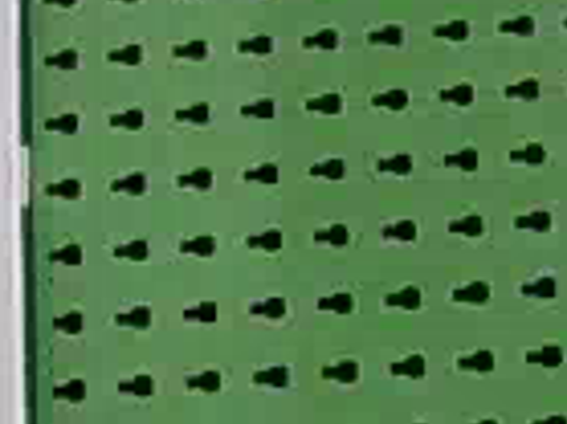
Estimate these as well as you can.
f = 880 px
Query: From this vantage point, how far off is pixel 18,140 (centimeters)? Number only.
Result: 68.7
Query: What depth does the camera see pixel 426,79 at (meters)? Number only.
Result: 0.655
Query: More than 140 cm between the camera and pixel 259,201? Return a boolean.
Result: false
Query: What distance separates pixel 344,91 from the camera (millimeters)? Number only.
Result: 666
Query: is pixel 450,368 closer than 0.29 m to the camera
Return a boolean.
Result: false
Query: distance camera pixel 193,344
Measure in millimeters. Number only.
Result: 668
